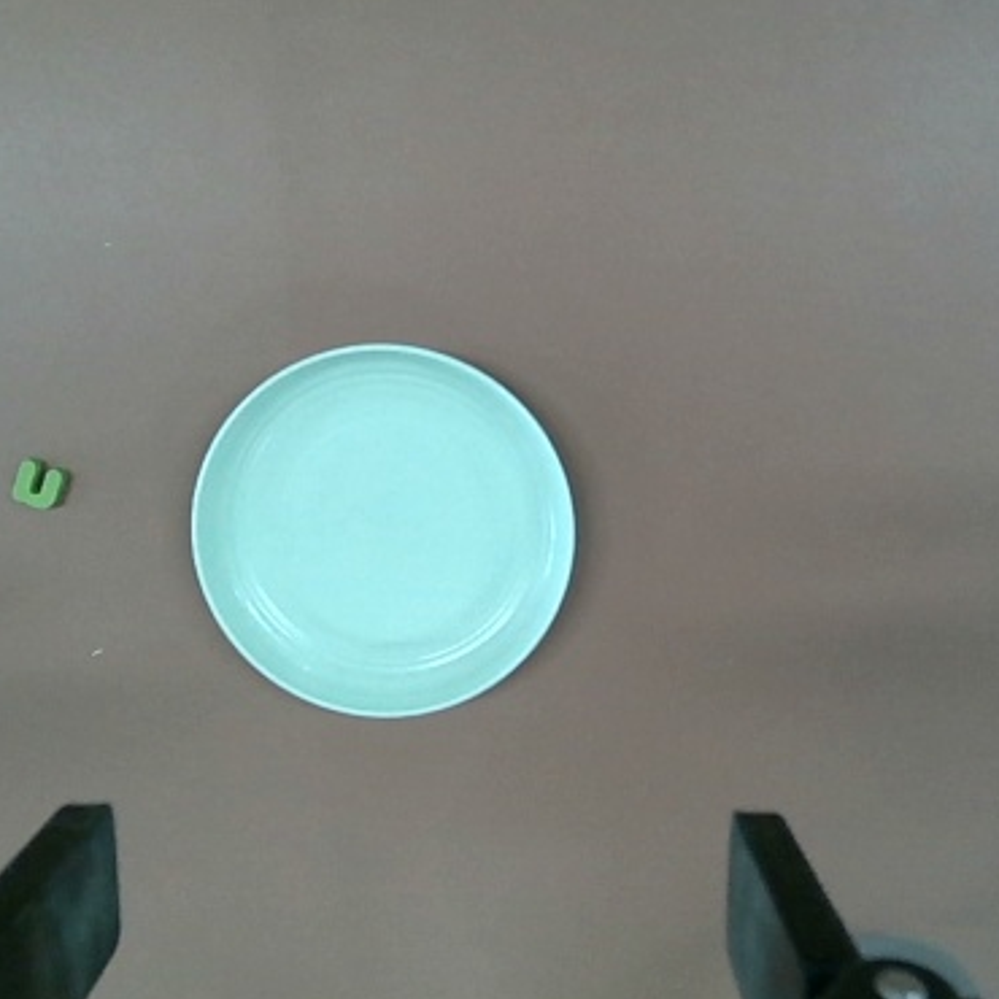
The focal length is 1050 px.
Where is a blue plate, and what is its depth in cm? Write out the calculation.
Location: (382, 498)
Edge pixels: (195, 531), (573, 531)
Apparent size = 573 - 195 = 378 px
Actual size ≈ 19.8 cm
Depth = focal length * actual size / apparent size = 1050 * 19.8 / 378 = 55.0 cm
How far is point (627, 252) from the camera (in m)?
0.540
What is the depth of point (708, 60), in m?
0.524
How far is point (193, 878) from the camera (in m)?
0.603
